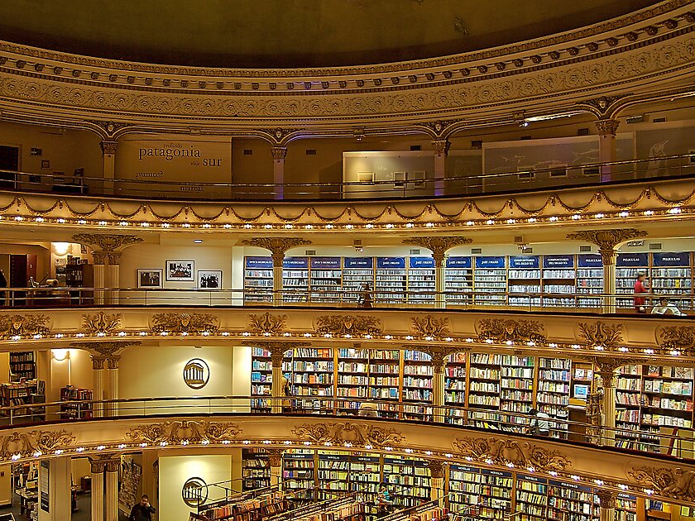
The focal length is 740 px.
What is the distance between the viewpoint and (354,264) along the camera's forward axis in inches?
793

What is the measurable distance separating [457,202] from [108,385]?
9.20 meters

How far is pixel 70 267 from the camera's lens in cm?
1974

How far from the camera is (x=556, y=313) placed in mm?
15096

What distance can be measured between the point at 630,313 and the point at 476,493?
17.6 ft

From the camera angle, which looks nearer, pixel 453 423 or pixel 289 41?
pixel 453 423

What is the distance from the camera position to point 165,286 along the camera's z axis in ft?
63.7

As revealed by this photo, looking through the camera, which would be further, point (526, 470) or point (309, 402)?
point (309, 402)

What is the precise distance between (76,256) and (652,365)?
1455 cm

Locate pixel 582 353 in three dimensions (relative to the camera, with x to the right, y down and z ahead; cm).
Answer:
(458, 181, 1477)

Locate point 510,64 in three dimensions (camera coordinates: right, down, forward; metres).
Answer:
(3.69, -4.44, 17.09)

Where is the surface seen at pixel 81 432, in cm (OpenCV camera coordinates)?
(-578, 373, 1582)

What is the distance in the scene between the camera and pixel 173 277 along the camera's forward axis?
1957 centimetres

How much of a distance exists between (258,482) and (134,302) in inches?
214

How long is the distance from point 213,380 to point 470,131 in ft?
30.6

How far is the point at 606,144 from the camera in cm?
1656

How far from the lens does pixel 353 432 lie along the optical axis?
16.6 metres

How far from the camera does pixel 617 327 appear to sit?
14312 millimetres

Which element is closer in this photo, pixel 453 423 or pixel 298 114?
pixel 453 423

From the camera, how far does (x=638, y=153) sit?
17.1 meters

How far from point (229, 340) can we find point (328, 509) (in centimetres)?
526
